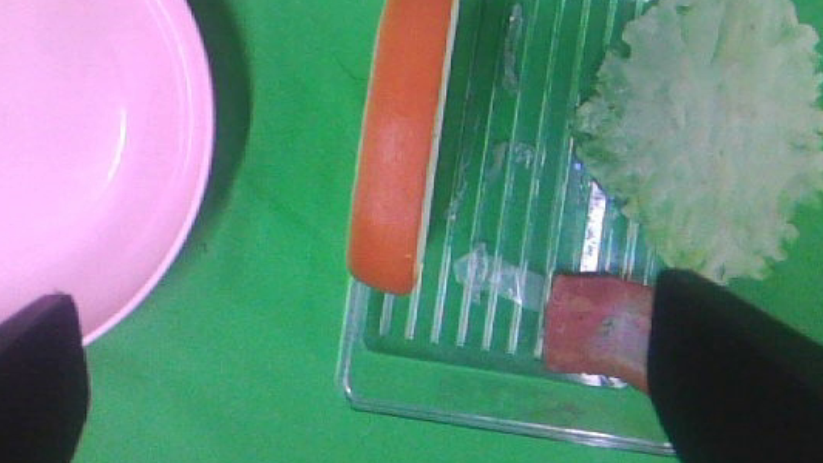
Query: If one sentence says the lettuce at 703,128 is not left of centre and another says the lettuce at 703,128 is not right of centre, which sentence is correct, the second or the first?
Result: the first
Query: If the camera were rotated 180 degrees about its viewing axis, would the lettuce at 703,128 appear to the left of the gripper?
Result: yes
